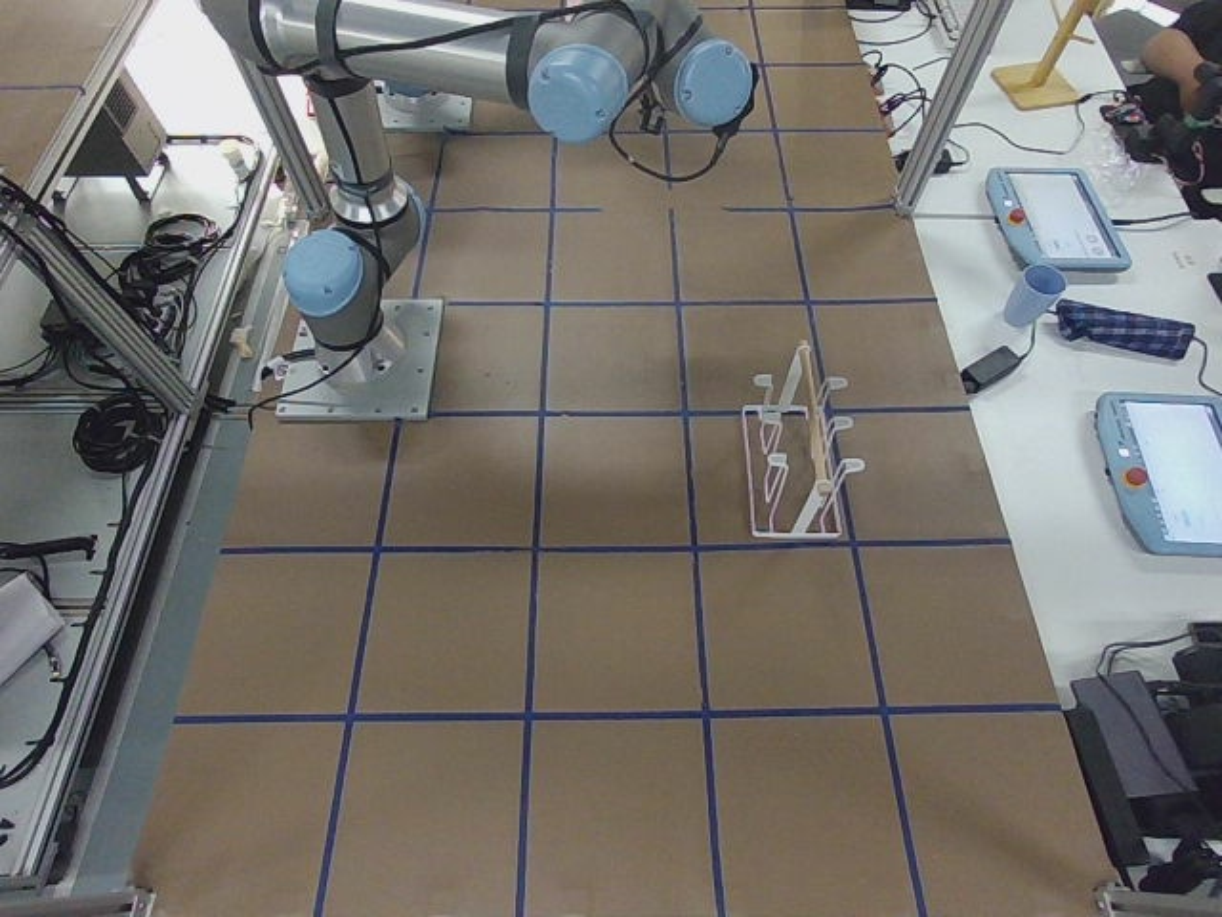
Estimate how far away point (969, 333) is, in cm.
135.8
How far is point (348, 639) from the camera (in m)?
1.000
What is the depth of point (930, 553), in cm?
105.4
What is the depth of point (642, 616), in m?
1.013
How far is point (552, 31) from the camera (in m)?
0.600
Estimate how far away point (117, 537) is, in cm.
177.4
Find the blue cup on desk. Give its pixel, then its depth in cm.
(1035, 287), 129.9 cm
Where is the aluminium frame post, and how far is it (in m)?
(967, 67), 1.140 m
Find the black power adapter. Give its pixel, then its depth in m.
(974, 375), 1.277 m
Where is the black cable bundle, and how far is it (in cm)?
(119, 430), 198.8 cm
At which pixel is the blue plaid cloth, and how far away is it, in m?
(1077, 319), 1.330 m
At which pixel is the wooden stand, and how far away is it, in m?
(1035, 85), 1.720 m
